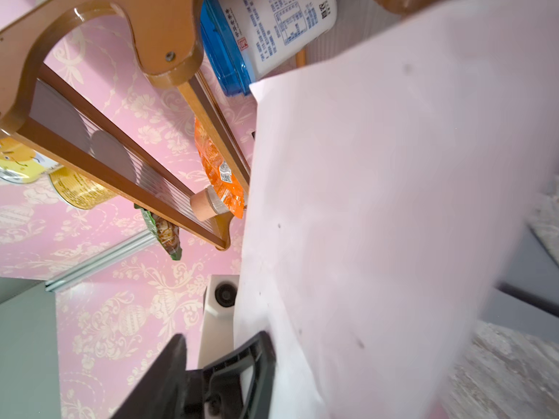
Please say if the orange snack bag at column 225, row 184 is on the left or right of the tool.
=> left
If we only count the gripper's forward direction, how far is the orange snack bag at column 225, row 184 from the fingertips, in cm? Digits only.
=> 26.4
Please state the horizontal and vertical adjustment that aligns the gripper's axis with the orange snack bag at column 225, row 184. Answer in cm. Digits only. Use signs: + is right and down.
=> (-2.9, 3.9)
